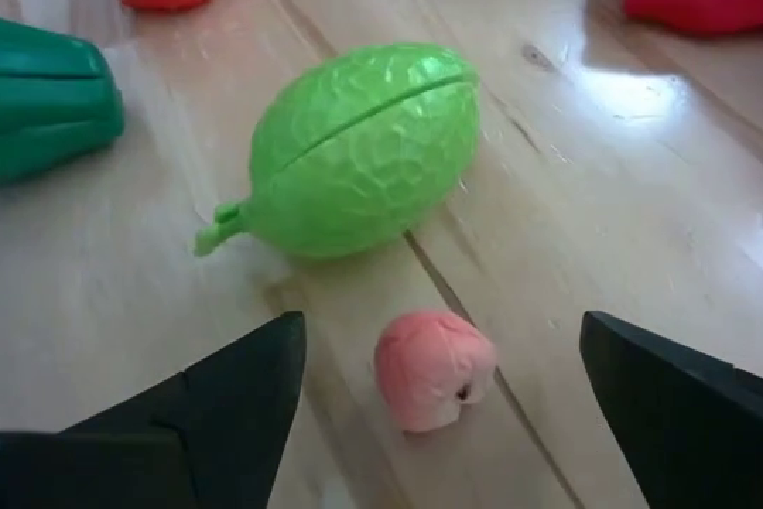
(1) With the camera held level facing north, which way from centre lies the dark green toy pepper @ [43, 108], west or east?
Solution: west
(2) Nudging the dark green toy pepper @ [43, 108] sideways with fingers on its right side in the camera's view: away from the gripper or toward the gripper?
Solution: away from the gripper
